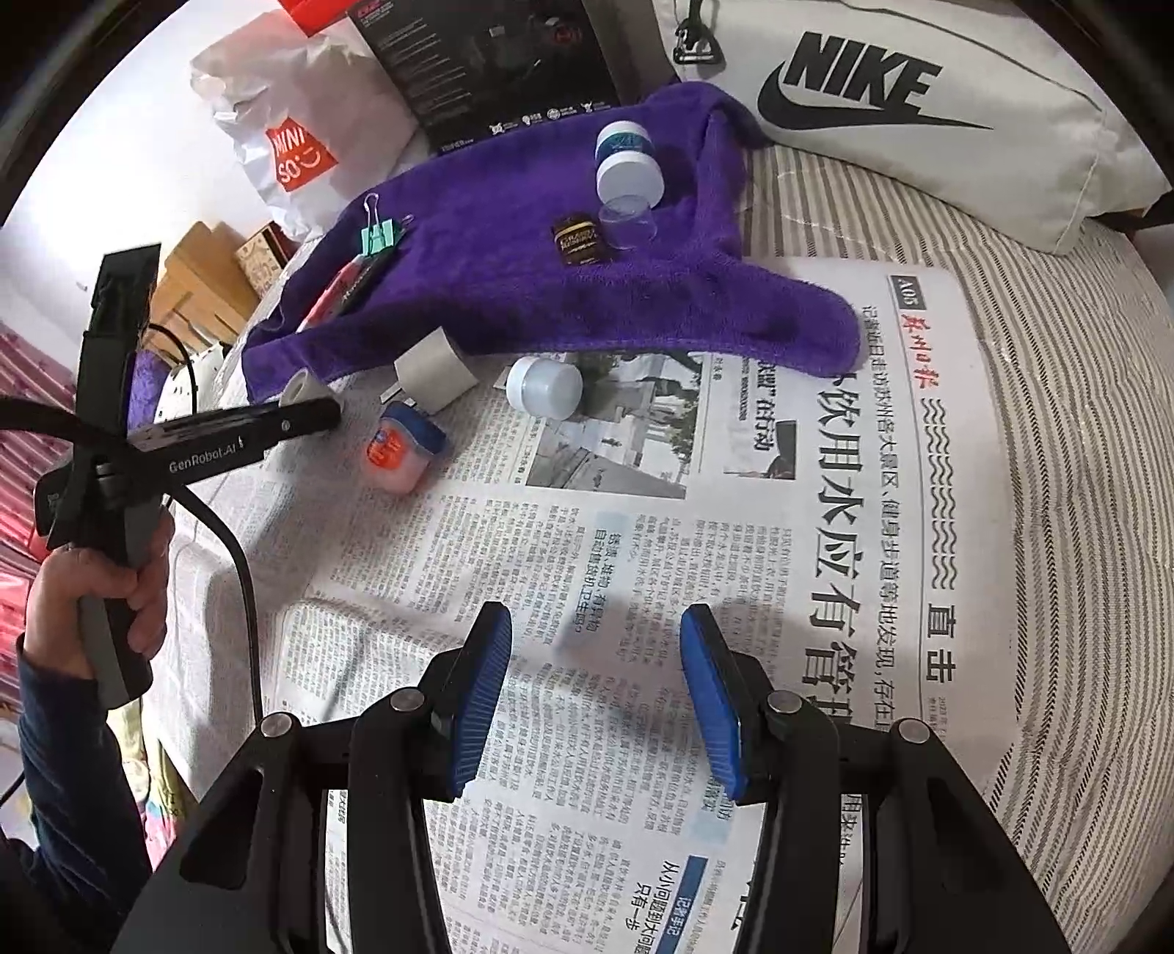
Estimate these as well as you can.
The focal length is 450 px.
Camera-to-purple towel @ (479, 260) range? 23.8 centimetres
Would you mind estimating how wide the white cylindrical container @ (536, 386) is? 2.9 centimetres
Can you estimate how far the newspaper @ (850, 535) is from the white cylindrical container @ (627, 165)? 20.2 centimetres
